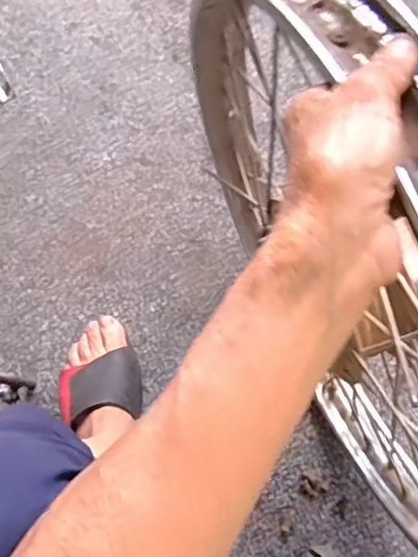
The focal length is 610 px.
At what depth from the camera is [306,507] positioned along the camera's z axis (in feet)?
2.157

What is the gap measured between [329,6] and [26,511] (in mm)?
280

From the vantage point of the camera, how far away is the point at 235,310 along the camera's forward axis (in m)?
0.227

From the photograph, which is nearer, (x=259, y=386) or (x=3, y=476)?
(x=259, y=386)

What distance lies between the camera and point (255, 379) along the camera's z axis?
0.220 metres

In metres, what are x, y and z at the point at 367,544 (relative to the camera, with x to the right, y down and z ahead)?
(0.172, 0.289, 0.645)

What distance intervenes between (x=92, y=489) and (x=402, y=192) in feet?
0.553

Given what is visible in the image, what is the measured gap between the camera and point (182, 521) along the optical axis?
0.207 meters

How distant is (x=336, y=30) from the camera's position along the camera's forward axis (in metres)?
0.307

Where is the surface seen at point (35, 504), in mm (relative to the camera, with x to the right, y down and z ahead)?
(-67, 88, 239)

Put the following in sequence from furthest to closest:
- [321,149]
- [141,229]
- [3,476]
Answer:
[141,229], [3,476], [321,149]

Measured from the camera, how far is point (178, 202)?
770 mm

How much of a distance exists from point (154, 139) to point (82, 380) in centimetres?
32.9

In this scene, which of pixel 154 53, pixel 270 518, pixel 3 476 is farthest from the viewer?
pixel 154 53

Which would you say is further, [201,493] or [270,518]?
[270,518]

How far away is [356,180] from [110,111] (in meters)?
0.644

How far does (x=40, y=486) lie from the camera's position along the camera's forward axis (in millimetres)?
252

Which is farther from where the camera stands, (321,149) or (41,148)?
(41,148)

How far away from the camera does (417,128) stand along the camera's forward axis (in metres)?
0.276

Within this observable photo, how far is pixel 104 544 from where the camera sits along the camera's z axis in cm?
20.3

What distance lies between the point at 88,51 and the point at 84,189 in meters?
0.205

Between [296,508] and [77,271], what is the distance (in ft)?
1.233

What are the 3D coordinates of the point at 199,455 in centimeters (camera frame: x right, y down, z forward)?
(-0.3, 6.2, 21.1)
